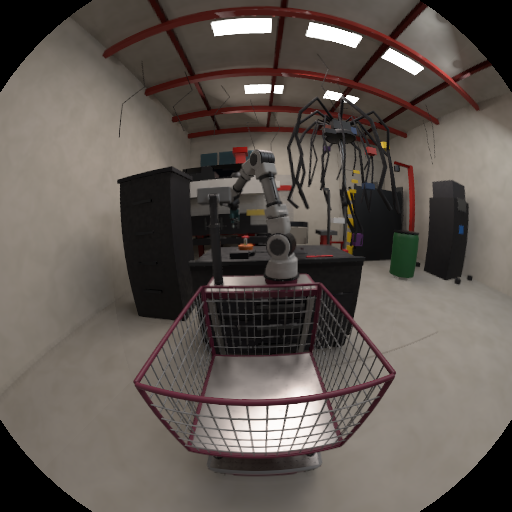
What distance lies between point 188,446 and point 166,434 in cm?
65.1

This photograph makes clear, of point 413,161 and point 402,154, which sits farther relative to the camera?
point 402,154

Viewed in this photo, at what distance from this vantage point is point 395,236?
293.1 centimetres

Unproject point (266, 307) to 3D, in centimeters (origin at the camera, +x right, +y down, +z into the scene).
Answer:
(7.6, 37.2, 128.4)

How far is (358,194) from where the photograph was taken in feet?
12.475

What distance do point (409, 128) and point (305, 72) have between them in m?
4.314

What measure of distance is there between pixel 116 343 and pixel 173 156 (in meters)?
4.993

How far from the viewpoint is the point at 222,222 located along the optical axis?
3229 mm

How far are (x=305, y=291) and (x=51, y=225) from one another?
2.678 m

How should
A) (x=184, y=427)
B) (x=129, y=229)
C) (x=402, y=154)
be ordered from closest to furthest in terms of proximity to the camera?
(x=184, y=427) → (x=129, y=229) → (x=402, y=154)

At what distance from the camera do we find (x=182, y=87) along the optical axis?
2.697 m

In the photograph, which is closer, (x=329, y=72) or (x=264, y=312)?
(x=264, y=312)

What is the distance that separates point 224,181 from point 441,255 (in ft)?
15.872

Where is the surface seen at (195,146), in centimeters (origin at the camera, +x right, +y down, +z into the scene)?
(-221.6, -401.1, 562.9)

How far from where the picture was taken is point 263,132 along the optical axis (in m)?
5.523

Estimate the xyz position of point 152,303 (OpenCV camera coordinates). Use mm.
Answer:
(-1267, 581, 1944)

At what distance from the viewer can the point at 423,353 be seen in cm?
103.7

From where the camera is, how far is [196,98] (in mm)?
3275

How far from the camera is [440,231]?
257.6 centimetres

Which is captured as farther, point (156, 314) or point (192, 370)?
point (156, 314)

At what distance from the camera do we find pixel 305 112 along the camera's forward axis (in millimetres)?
3892

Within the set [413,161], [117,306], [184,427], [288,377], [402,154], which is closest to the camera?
[288,377]

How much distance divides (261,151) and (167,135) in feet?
15.979
